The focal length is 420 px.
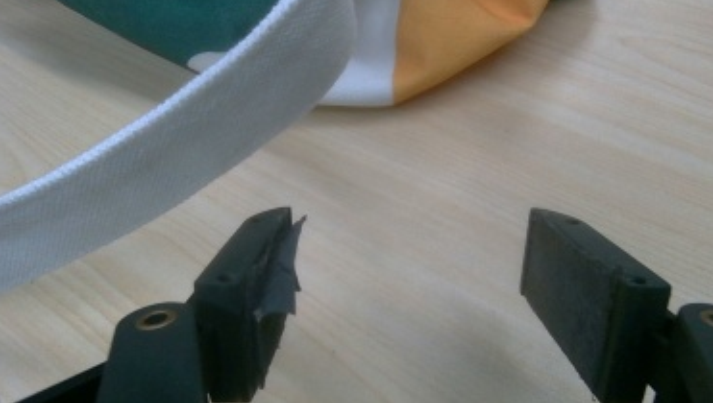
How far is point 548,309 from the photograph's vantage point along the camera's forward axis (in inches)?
3.43

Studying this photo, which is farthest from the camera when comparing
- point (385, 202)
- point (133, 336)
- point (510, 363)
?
point (385, 202)

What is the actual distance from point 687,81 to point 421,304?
150 mm

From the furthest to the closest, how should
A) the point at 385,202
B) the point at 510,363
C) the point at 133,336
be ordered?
the point at 385,202, the point at 510,363, the point at 133,336

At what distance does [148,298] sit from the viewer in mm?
145

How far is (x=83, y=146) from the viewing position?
0.183 meters

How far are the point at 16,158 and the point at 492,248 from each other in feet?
0.659

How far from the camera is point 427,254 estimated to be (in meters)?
0.143

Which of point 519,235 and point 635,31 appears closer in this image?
point 519,235

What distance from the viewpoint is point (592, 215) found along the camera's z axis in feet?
0.474

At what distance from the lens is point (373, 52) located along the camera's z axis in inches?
6.96

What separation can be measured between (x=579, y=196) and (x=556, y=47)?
0.081 meters

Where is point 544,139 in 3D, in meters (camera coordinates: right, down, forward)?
(0.075, -0.025, 0.163)

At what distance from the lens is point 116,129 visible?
0.187 m

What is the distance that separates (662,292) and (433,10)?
138mm

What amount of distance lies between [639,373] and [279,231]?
71 millimetres

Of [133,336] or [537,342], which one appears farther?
[537,342]

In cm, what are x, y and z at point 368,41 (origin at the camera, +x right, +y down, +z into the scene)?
(0.5, -6.8, 17.6)

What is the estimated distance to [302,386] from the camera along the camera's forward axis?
125mm

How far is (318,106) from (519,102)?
86mm

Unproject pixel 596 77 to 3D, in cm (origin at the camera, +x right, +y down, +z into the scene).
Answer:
(10.4, -5.4, 17.7)

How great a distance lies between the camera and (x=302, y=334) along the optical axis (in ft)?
0.437
